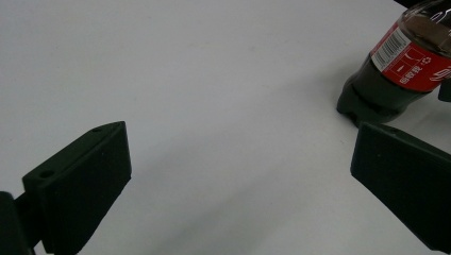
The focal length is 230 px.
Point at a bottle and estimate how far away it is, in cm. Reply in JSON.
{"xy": [404, 69], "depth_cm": 20.2}
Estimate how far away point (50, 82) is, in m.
0.218
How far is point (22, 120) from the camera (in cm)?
19.2
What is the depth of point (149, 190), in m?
0.178
